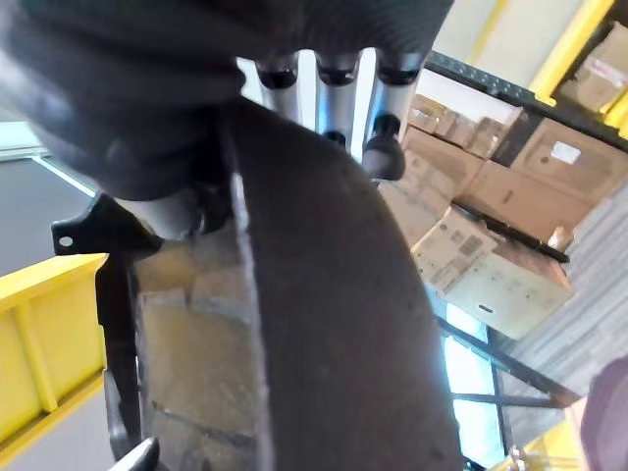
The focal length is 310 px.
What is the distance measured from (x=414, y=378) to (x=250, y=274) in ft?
0.124

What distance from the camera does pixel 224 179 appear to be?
0.069 meters

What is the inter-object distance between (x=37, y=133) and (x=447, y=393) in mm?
97

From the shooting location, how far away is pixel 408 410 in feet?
0.190

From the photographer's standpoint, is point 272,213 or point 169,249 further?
point 169,249

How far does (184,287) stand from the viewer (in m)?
0.122

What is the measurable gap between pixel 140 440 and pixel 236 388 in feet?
0.400

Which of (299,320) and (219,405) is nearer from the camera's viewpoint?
(299,320)

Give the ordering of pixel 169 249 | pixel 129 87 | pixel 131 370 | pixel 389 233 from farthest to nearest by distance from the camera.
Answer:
pixel 131 370
pixel 169 249
pixel 389 233
pixel 129 87

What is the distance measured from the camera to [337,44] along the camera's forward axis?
2.85 inches

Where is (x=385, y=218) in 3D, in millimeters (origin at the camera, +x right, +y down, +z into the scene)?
(20, -7, 72)

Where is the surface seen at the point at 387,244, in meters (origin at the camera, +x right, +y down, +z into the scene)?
(0.019, -0.001, 0.068)

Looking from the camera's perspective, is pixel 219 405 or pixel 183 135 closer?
pixel 183 135

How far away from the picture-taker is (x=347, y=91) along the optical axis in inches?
4.60

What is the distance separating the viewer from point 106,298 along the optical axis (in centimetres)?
17.4

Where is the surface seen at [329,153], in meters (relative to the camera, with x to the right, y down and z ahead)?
(0.007, -0.022, 0.070)

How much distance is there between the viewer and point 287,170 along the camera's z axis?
6.3cm

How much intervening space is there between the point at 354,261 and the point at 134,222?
136mm

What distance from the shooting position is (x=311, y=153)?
68 mm

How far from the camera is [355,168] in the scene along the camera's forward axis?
0.073 m

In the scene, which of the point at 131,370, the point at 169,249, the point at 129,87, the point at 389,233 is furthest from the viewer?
the point at 131,370

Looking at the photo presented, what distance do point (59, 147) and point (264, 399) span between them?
6.1 centimetres

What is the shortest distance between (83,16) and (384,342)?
7.2cm
